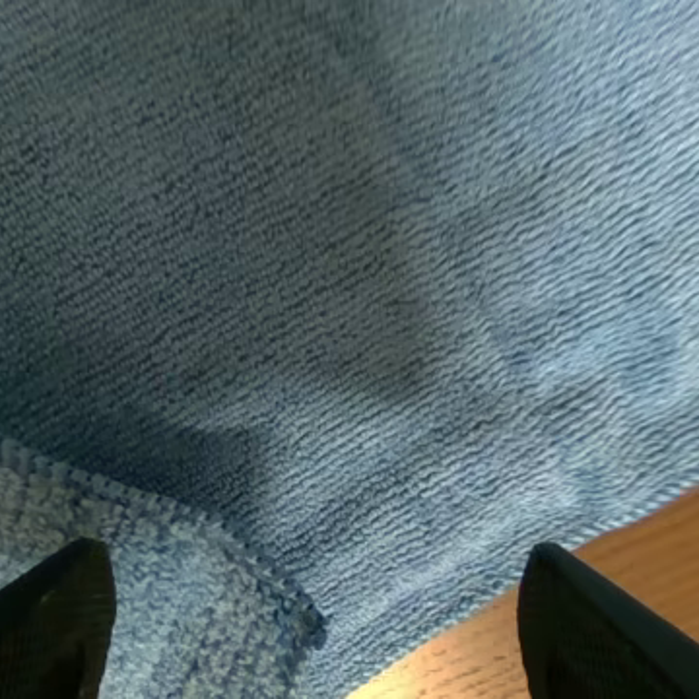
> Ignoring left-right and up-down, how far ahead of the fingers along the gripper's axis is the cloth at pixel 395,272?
About 1.8 in.
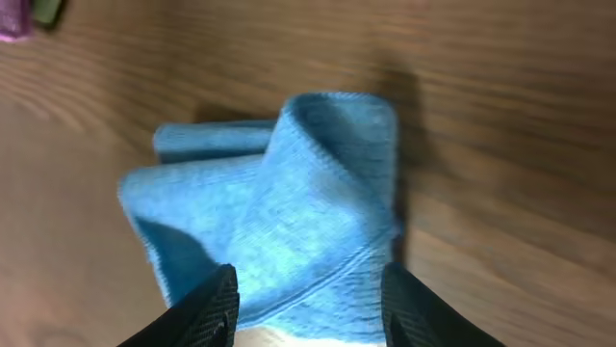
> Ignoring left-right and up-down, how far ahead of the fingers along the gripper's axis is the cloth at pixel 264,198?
About 1.9 in.
